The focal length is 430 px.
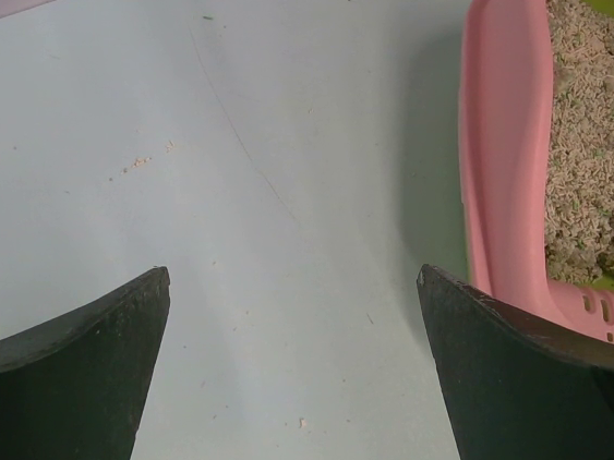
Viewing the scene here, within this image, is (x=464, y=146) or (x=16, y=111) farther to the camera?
(x=16, y=111)

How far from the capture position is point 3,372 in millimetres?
66

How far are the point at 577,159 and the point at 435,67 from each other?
166 millimetres

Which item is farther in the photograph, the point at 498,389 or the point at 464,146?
the point at 464,146

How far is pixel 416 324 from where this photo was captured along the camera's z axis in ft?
1.22

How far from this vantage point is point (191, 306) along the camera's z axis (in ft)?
1.23

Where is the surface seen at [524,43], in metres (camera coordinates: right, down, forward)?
(0.151, -0.130, 0.294)

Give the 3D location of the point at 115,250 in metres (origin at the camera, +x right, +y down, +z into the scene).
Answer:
(-0.178, 0.019, 0.390)

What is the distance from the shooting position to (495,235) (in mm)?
294

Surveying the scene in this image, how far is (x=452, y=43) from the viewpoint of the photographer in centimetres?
45.6

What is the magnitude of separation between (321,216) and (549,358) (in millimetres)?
329

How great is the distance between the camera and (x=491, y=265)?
11.66 inches

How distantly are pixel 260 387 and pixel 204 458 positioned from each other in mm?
69

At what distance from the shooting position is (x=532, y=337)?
86 mm

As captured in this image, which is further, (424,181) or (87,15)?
(87,15)

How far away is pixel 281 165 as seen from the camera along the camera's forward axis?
1.360 ft

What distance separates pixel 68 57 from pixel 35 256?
0.727 feet
